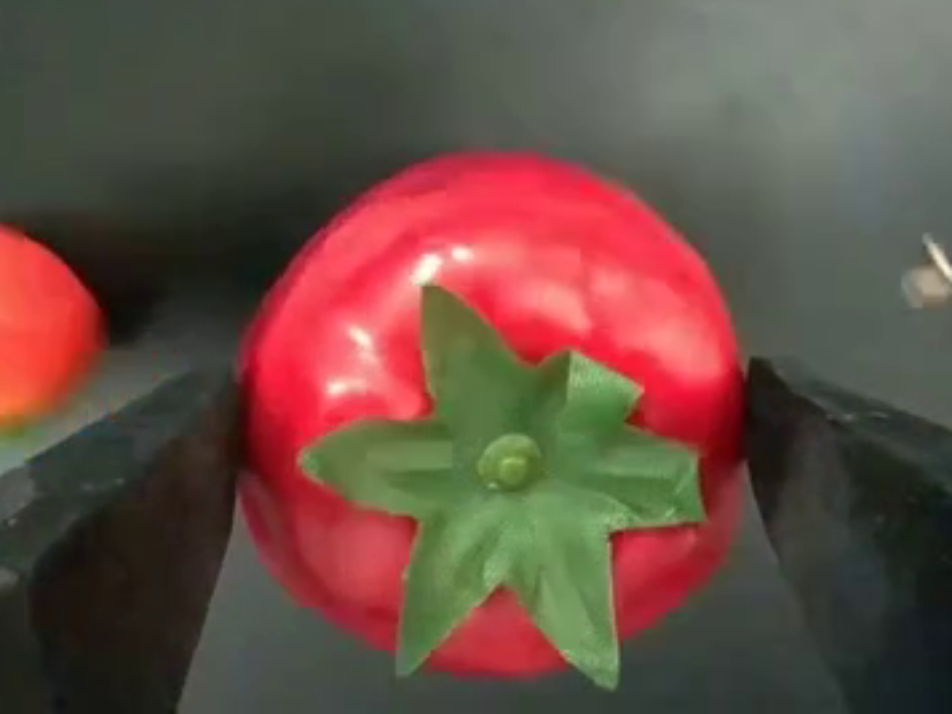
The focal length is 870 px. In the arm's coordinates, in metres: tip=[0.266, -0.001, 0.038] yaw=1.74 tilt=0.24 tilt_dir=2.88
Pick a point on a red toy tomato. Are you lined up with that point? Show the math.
Red toy tomato: at (490, 367)
Going straight down, the gripper lands at: (496, 392)
Gap right in the image: about -0.005 m
Gap up in the image: about 0.009 m
Image right, in the arm's axes = (cos(yaw), sin(yaw)) = (cos(1.74), sin(1.74)) = (-0.168, 0.986)
Image up, in the arm's axes = (-sin(yaw), cos(yaw)) = (-0.986, -0.168)
Move = gap right * image right + gap up * image up = -0.005 * (-0.168, 0.986) + 0.009 * (-0.986, -0.168) = (-0.008, -0.006) m
Goal = tip + move = (0.266, -0.001) + (-0.008, -0.006) = (0.258, -0.007) m
Length of the move = sqrt((-0.008)^2 + (-0.006)^2) = 0.010 m
Lined up (within 0.02 m)? 0.010 < 0.02, so yes
